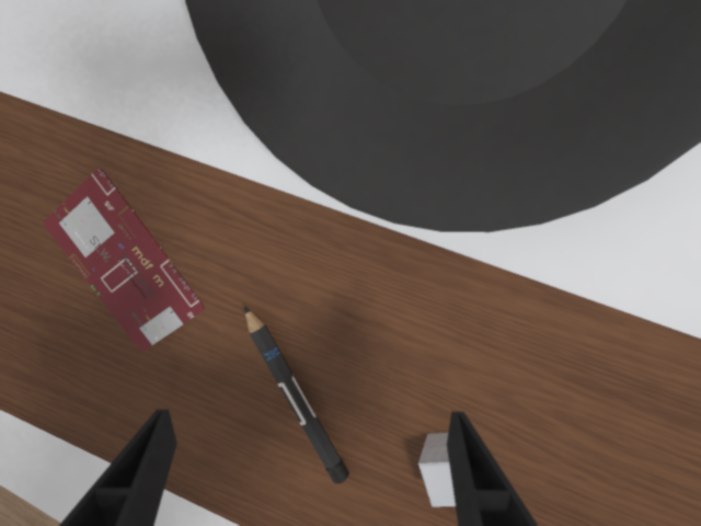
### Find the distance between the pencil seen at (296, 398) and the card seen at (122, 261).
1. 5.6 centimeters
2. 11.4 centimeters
2.

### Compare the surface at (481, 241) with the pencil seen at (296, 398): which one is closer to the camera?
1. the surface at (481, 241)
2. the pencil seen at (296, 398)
1.

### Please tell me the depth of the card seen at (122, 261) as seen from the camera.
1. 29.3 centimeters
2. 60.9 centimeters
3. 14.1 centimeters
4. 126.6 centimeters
1.

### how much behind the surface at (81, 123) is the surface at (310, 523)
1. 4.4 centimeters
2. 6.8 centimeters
1.

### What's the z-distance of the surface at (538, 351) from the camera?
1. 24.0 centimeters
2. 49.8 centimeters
1.

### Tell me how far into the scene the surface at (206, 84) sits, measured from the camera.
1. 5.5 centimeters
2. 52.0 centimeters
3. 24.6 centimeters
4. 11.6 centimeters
3.

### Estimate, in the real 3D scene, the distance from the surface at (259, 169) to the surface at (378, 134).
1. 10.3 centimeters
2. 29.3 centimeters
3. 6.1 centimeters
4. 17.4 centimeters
3.

